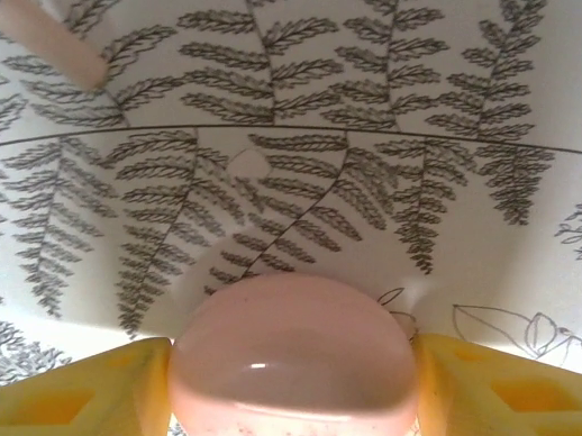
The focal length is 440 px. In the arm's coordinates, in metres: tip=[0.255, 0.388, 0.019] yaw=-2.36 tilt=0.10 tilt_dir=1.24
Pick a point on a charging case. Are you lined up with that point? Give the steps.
Charging case: at (293, 369)
Going straight down, the gripper lands at: (293, 355)
Offset right in the image ≈ 0.001 m
Offset up in the image ≈ 0.011 m, ignoring height (the point only appears below the landing spot because of the viewpoint)
Image right, in the arm's axes = (cos(yaw), sin(yaw)) = (cos(-2.36), sin(-2.36)) = (-0.710, -0.704)
Image up, in the arm's axes = (-sin(yaw), cos(yaw)) = (0.704, -0.710)
Move = offset right * image right + offset up * image up = 0.001 * (-0.710, -0.704) + 0.011 * (0.704, -0.710) = (0.007, -0.009) m
New position = tip + move = (0.255, 0.388) + (0.007, -0.009) = (0.262, 0.379) m
Distance to move = sqrt(0.007^2 + (-0.009)^2) = 0.011 m
Lined up (within 0.02 m)? 0.011 < 0.02, so yes
